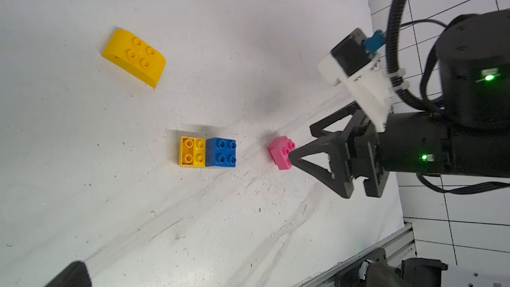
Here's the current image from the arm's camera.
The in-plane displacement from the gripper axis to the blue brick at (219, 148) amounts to 1.3 cm left and 7.0 cm down.
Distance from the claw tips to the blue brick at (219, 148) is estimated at 21.2 cm.
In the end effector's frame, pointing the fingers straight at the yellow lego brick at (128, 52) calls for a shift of 10.6 cm left and 3.0 cm up.
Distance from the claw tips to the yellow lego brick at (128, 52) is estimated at 24.2 cm.
